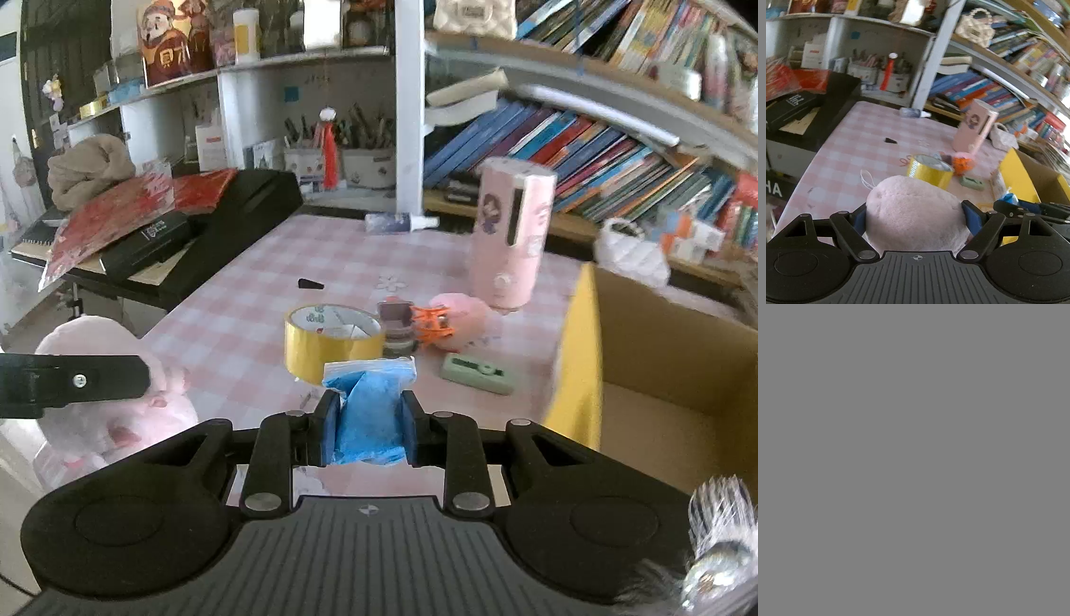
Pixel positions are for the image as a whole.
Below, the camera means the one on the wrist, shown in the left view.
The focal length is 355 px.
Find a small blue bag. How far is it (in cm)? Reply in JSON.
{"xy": [367, 417], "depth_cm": 12.1}
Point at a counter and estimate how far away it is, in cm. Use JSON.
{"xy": [245, 304], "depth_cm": 41.6}
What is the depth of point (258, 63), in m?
0.56
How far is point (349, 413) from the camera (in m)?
0.12
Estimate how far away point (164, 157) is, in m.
0.90
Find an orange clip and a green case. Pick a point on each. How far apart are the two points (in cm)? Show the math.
Orange clip: at (429, 328), depth ≈ 31.2 cm
Green case: at (475, 374), depth ≈ 30.1 cm
Offset across the image ≈ 5.9 cm
Depth offset = 31.2 − 30.1 = 1.1 cm
Distance = √(offset across the image² + depth offset²) = √(5.9² + 1.1²) = 6.0 cm
